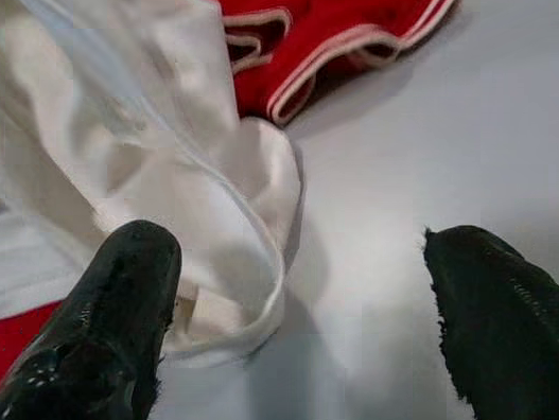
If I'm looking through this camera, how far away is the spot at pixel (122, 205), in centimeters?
Estimated at 14.4 cm.
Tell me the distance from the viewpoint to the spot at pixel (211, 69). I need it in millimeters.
Depth: 185 mm.
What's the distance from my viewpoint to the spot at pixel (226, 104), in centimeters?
18.6 cm from the camera.
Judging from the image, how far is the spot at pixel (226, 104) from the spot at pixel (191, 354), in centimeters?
About 10.4 cm, straight-line.
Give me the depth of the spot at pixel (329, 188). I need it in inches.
The spot at pixel (329, 188) sits about 6.9 in away.
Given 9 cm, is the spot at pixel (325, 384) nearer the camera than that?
No
